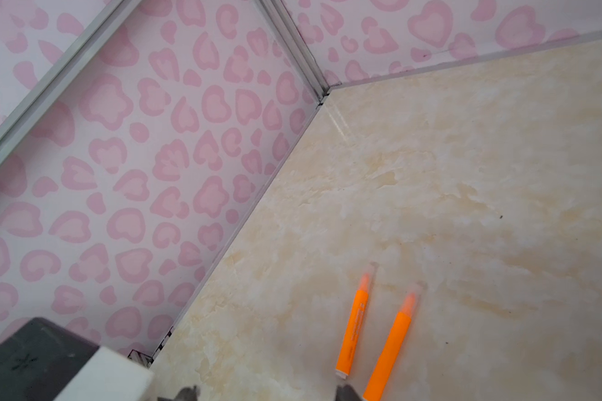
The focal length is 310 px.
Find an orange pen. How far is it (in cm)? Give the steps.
Pixel: (361, 300)
Edges: (340, 377), (370, 263)
Span in the image = √((370 − 340)² + (377 − 263)²) = 118 px
True span ≈ 13.9 cm
Distance from the camera = focal length × true span / span in the image = 310 × 13.9 / 118 = 36.5 cm
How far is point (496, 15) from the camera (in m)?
0.447
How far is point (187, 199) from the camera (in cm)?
66.8
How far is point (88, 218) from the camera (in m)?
0.572
